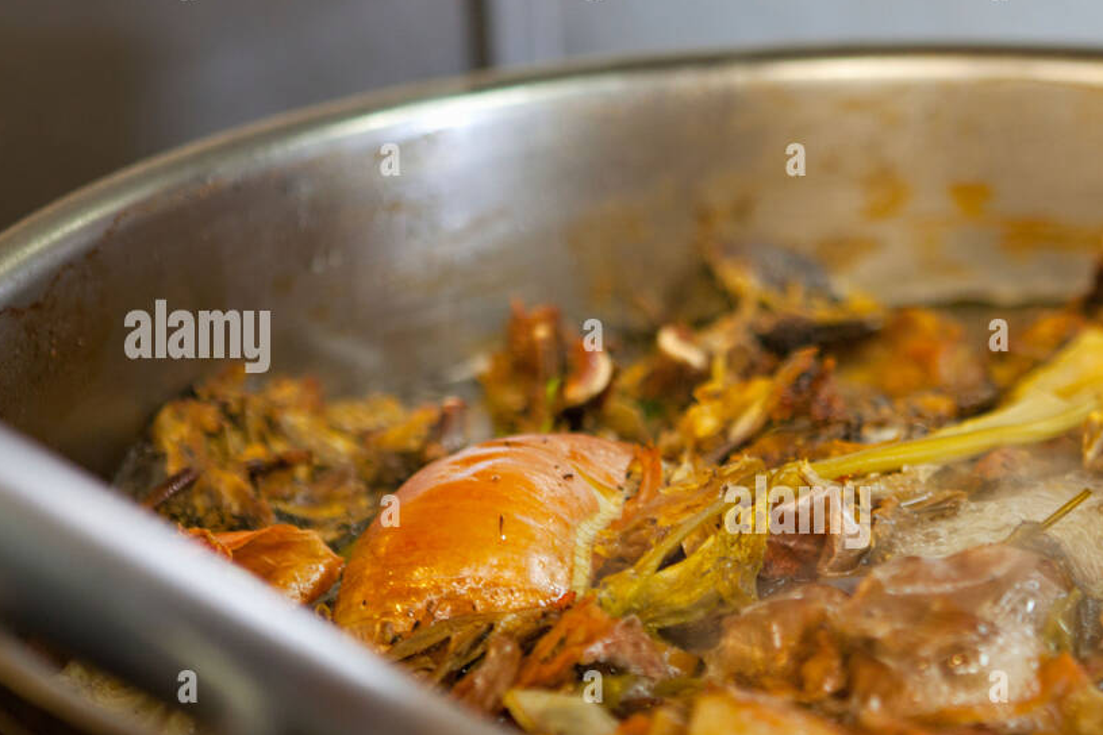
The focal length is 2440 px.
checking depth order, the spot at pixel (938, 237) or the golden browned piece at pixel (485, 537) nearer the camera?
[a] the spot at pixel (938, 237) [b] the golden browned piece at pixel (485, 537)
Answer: b
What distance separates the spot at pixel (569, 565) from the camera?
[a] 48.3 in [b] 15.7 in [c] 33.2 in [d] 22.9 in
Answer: d
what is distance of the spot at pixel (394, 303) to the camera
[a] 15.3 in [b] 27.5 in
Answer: b
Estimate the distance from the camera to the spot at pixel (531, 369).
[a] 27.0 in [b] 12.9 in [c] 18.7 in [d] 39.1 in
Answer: a
